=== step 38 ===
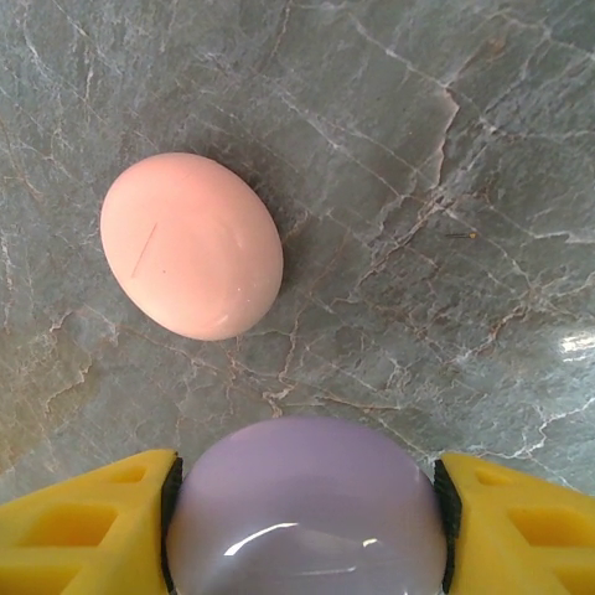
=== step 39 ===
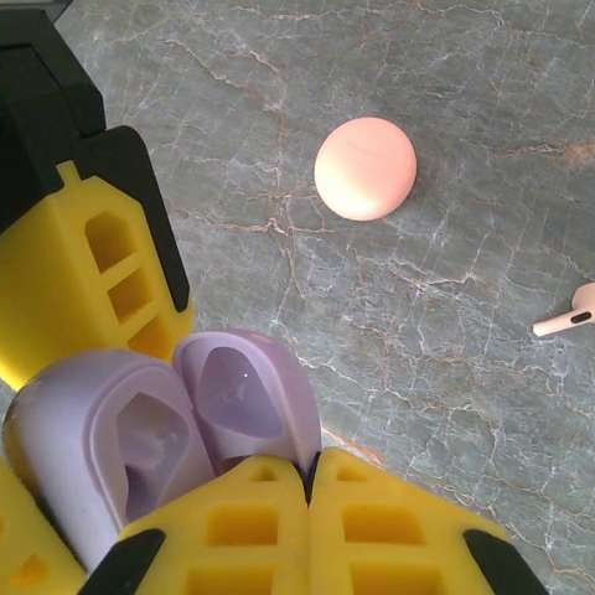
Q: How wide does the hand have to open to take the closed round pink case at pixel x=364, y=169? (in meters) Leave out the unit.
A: 0.049
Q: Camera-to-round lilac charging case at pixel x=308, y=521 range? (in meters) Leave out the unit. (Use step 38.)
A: 0.074
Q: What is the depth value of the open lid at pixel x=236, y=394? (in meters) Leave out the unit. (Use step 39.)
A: 0.083
